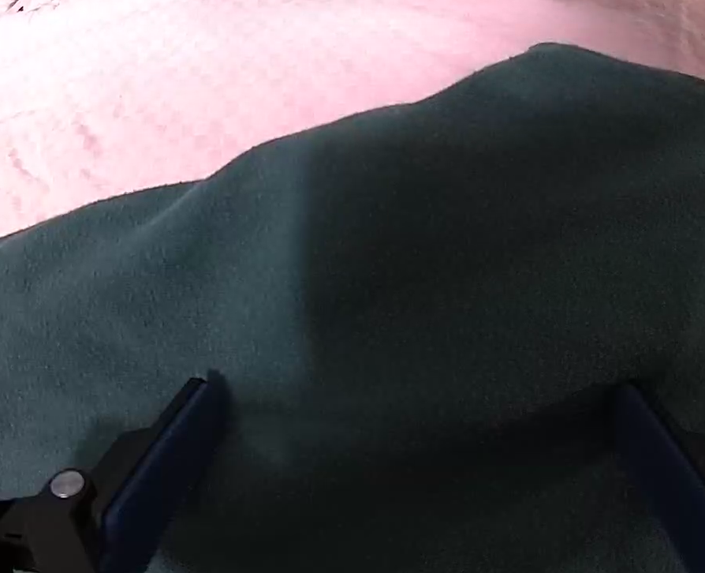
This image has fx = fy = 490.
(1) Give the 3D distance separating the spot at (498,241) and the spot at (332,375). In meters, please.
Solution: about 0.05 meters
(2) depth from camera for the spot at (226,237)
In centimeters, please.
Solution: about 12 centimeters
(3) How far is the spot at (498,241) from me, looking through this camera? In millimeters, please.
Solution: about 110 millimeters
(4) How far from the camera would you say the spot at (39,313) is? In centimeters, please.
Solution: about 12 centimeters
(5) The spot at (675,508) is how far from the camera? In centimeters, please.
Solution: about 7 centimeters
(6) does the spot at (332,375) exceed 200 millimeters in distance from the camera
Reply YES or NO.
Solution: NO
